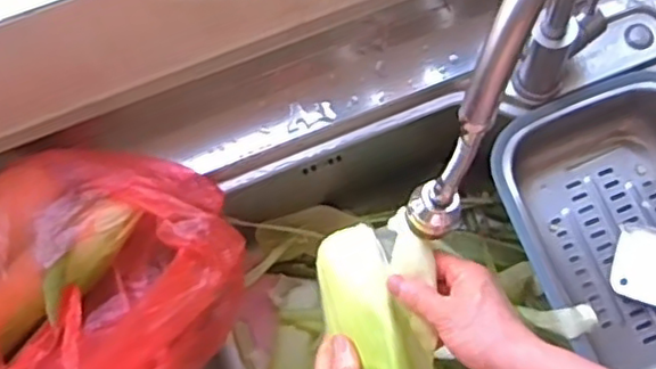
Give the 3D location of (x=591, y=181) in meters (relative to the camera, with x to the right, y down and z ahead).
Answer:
(0.310, -0.003, 0.835)

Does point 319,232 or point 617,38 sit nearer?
point 617,38

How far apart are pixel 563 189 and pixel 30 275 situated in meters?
0.567

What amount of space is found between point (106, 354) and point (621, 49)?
0.616 meters

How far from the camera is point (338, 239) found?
63.5 cm

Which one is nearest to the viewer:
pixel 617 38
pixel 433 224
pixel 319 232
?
pixel 433 224

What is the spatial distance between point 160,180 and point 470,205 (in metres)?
0.411

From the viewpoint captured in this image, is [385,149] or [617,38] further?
[385,149]

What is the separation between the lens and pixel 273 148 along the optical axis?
79.5 centimetres

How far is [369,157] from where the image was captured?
3.096ft

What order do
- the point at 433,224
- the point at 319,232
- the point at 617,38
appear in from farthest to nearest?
1. the point at 319,232
2. the point at 617,38
3. the point at 433,224

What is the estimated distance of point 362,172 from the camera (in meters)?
0.952

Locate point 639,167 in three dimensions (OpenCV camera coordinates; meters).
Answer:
(0.365, -0.019, 0.827)

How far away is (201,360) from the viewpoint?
2.521ft

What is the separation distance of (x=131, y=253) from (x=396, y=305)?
1.008 feet

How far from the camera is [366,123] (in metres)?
0.801

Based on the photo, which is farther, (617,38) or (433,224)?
(617,38)

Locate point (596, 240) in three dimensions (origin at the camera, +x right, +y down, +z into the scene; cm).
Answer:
(30.7, 6.4, 81.4)

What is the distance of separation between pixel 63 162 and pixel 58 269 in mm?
119

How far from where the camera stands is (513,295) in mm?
881

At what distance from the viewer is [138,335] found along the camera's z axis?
0.701m

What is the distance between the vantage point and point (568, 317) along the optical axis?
709mm

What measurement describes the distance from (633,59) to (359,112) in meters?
0.309
